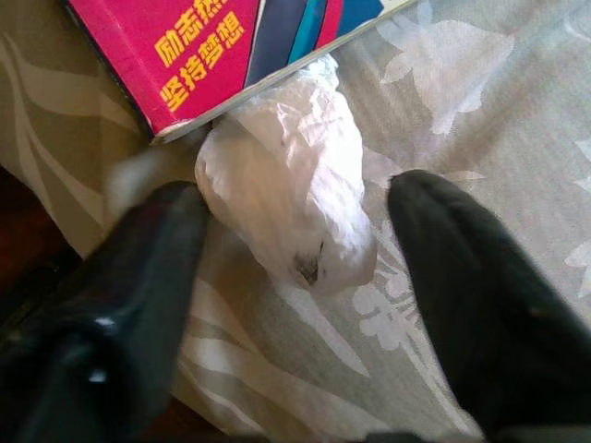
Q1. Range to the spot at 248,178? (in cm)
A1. 9.4

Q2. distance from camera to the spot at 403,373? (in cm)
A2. 14.0

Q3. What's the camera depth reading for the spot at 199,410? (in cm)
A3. 14.4

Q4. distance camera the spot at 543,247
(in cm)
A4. 13.8

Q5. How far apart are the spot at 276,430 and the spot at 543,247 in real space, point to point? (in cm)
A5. 12.4

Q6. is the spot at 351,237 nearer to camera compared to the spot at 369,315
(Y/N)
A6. Y

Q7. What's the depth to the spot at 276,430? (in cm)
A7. 14.6

